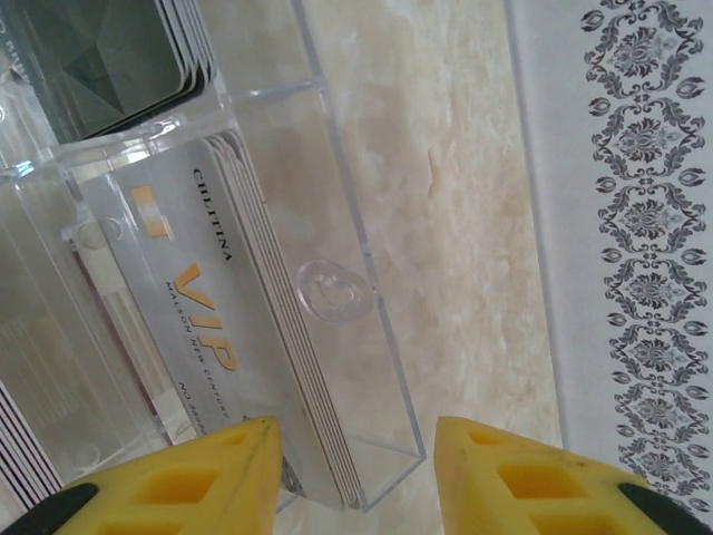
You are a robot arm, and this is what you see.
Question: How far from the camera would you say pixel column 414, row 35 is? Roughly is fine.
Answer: The depth is 25 centimeters.

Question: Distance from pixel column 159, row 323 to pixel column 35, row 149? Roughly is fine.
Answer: Around 8 centimeters, point to point.

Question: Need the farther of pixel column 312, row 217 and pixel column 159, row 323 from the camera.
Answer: Pixel column 312, row 217 is more distant.

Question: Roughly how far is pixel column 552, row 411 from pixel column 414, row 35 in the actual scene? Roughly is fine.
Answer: 33 centimeters or so.

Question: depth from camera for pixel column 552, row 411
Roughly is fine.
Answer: Roughly 39 centimeters.

